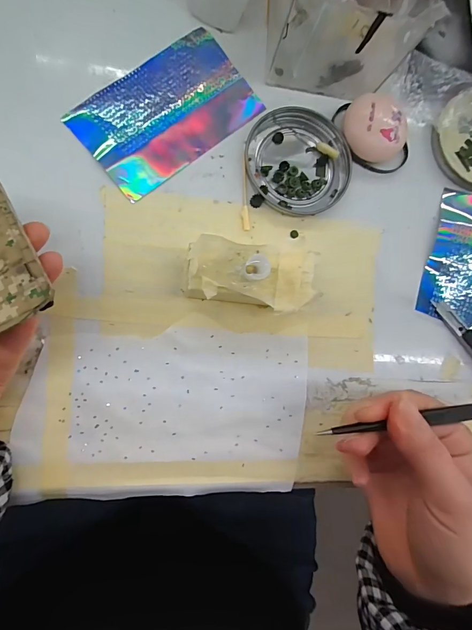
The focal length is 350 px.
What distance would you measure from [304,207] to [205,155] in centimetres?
8.1

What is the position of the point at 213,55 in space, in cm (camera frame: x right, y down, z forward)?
(-1.6, -19.0, 25.9)

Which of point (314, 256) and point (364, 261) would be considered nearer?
point (314, 256)

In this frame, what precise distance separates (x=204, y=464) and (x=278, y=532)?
0.771ft

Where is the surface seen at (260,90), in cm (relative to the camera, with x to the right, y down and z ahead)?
(1.8, -16.7, 26.4)

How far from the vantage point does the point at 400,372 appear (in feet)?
0.870

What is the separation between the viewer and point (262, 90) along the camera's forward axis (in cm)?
26.5

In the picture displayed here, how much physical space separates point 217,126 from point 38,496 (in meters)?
0.274

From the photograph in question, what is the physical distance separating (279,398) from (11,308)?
0.170 meters

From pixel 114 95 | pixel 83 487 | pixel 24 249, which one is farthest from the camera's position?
pixel 114 95

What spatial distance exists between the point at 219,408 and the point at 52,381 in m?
0.108

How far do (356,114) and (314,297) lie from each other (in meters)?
0.142

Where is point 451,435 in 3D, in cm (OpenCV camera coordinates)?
(12.1, 6.8, 19.9)

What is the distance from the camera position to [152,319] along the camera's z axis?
0.778ft

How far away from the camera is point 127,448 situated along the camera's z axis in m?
0.227

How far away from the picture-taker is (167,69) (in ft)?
0.831

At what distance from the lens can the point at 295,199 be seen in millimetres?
262

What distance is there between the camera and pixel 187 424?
0.774 feet

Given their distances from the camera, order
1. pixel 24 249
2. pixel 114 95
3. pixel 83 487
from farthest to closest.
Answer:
pixel 114 95 → pixel 83 487 → pixel 24 249

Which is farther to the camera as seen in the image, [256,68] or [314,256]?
[256,68]

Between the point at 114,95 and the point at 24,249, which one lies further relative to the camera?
the point at 114,95

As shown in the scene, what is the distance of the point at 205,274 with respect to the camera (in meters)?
0.214

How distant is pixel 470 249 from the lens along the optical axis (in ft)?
0.907
